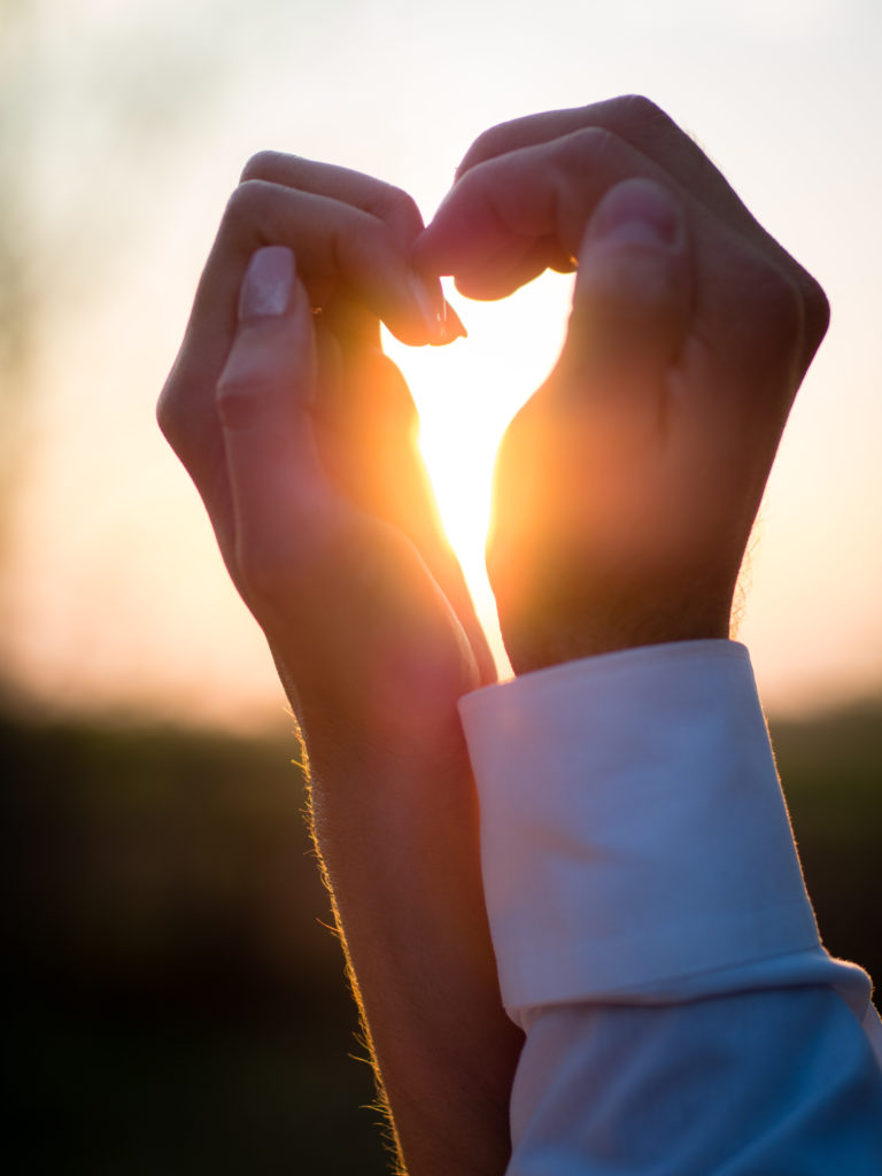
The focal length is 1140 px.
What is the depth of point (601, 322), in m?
0.223
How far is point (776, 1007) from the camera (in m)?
0.210
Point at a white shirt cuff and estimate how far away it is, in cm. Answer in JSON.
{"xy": [633, 825], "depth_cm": 21.9}
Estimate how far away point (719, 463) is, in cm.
23.2
